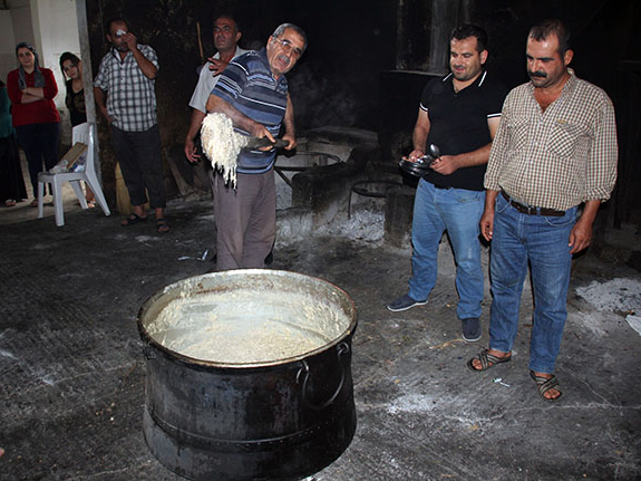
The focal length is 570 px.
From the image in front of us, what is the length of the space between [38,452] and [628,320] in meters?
4.31

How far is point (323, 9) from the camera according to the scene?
8090 mm

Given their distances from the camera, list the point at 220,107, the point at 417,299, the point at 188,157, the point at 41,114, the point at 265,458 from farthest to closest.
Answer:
the point at 41,114, the point at 188,157, the point at 417,299, the point at 220,107, the point at 265,458

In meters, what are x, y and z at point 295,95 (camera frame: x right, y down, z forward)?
(-0.37, -2.18, 8.51)

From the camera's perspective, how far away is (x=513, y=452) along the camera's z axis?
3.16 m

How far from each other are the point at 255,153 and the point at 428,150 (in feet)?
4.31

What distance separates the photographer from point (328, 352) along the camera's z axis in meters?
2.70

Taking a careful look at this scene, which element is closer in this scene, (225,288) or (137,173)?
(225,288)

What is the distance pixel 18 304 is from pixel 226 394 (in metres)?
3.07

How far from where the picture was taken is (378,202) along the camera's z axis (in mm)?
7050

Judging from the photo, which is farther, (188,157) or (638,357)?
(188,157)

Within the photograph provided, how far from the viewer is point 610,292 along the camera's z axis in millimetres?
5013

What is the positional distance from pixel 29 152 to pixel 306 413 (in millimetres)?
7125

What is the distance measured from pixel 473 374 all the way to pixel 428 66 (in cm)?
397

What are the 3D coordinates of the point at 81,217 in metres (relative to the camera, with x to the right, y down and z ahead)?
(-3.05, -0.30, 7.17)

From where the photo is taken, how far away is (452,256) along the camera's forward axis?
5.75 meters

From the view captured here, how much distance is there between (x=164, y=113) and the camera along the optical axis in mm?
7763

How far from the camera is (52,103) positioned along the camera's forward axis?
26.5 feet

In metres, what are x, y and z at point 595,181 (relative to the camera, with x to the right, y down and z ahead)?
(1.58, -0.34, 3.30)

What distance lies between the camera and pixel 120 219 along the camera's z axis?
7070mm

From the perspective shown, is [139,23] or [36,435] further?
[139,23]

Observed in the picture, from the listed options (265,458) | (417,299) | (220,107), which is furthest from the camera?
(417,299)

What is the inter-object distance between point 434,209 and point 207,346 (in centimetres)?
206
